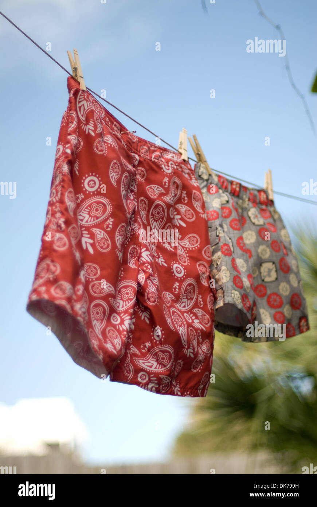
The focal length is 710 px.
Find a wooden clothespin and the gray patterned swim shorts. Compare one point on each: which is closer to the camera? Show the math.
Wooden clothespin: pixel (76, 68), depth ≈ 105.4 cm
Gray patterned swim shorts: pixel (251, 262), depth ≈ 126.4 cm
Depths: 105.4 < 126.4
Closer: wooden clothespin
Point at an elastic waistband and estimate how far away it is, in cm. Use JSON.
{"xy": [129, 136], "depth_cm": 114.0}
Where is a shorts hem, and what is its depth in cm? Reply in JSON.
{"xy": [168, 392], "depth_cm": 104.5}
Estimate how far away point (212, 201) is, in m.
1.23
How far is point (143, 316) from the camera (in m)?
1.03
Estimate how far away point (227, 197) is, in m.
1.27
